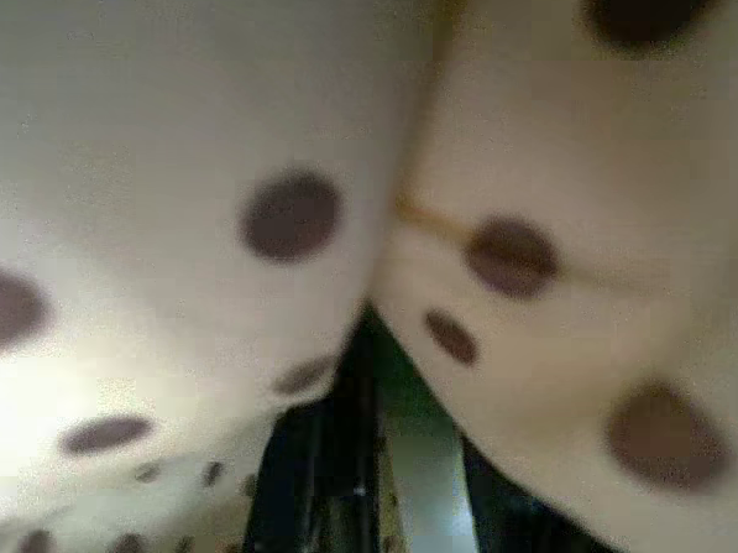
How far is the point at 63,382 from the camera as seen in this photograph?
43mm

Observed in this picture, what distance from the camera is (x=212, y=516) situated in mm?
72

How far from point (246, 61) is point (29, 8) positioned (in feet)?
0.046

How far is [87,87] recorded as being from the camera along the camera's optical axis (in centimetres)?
3.4

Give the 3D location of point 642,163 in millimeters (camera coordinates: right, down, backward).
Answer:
(19, -8, -34)

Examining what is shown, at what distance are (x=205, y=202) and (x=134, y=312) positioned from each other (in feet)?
0.039

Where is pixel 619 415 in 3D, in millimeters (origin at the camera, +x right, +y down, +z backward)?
(19, 11, -37)

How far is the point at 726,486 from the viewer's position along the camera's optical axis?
0.033 m

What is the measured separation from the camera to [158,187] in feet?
0.125

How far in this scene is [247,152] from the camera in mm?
39

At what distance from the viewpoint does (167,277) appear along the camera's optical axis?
0.136ft

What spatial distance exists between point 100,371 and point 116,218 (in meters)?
0.015

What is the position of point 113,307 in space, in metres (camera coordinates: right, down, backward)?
(-0.022, 0.003, -0.041)

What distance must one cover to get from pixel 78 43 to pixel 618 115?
0.120 feet

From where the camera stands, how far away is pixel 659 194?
0.121ft

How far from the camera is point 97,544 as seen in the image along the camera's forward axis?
2.60 inches

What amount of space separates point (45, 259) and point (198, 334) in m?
0.015

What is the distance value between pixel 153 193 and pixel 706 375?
0.042m
